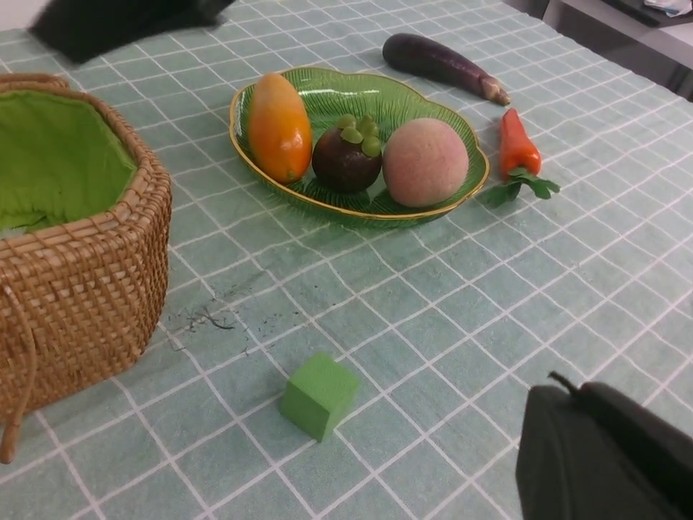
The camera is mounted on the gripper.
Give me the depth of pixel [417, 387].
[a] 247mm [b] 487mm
b
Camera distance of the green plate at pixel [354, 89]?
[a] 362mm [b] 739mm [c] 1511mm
b
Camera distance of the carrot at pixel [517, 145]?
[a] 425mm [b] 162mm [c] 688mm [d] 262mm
c
